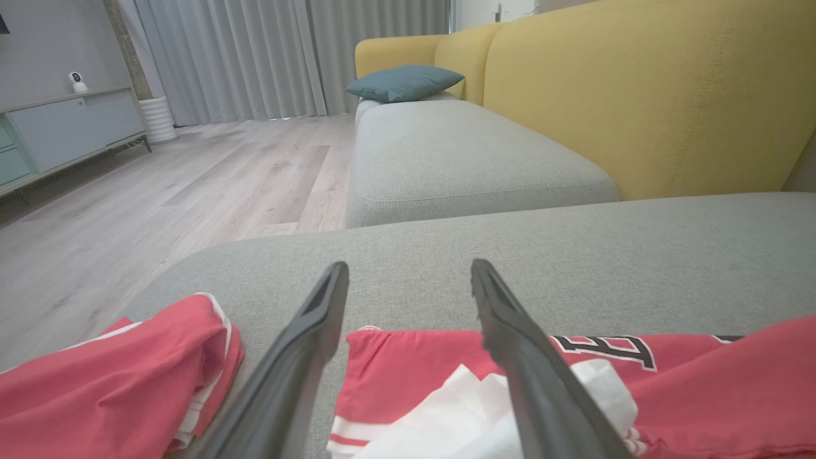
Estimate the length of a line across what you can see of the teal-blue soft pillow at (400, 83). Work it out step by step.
Physical size ~ 64.7 cm
Edges: (346, 88), (463, 78)
Apparent size = sqrt((463 - 346)**2 + (88 - 78)**2) = 117 px
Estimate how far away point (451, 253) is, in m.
0.339
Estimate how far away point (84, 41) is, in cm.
218.0
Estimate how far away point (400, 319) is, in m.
0.259
